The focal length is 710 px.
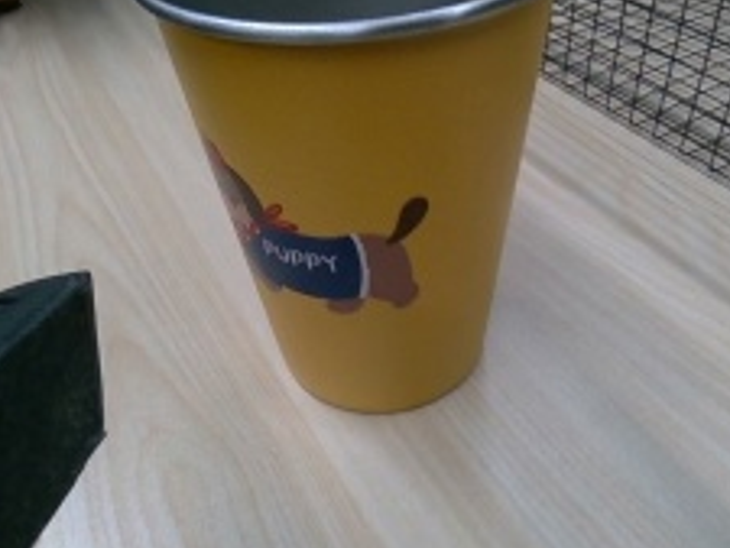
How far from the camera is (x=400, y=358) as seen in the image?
0.555ft

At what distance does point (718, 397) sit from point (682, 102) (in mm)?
149

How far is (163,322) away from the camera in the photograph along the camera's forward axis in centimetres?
21.8

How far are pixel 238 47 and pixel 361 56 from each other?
2.0cm

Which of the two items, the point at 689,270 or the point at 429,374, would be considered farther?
the point at 689,270

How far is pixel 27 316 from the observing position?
0.078m

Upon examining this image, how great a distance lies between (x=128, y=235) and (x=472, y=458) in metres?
0.147

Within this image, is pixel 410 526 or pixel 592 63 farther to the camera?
pixel 592 63

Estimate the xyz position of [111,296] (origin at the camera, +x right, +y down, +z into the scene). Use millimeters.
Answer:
(-82, 7, 228)

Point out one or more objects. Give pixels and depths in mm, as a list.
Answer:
- cup (361, 147): 121 mm

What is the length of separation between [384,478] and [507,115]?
9.3 cm

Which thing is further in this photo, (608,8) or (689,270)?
(608,8)

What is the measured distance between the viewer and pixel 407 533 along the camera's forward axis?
163 millimetres

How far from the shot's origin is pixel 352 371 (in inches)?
6.83

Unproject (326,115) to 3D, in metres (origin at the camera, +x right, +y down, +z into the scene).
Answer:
(-0.006, -0.026, 0.116)

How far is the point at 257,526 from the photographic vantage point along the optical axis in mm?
167

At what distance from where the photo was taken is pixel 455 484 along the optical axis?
17.1cm

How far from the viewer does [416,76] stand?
0.112m
